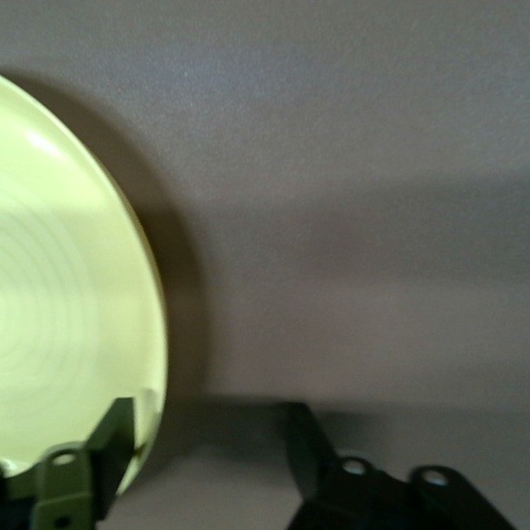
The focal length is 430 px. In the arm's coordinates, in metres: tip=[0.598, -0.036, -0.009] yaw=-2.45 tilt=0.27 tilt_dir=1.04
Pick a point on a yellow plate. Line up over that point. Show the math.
Yellow plate: pixel (25, 311)
Spot straight below the gripper: (215, 422)
Error right in the image ≈ -0.072 m
Error up in the image ≈ 0.043 m
Image right, in the arm's axes = (cos(yaw), sin(yaw)) = (cos(-2.45), sin(-2.45)) = (-0.770, -0.638)
Image up, in the arm's axes = (-sin(yaw), cos(yaw)) = (0.638, -0.770)
Move = error right * image right + error up * image up = -0.072 * (-0.770, -0.638) + 0.043 * (0.638, -0.770) = (0.083, 0.013) m
Target = tip + move = (0.598, -0.036) + (0.083, 0.013) = (0.681, -0.023) m
Distance to move = sqrt(0.083^2 + 0.013^2) = 0.084 m
Already lined up (within 0.02 m)? 0.084 >= 0.02, so no
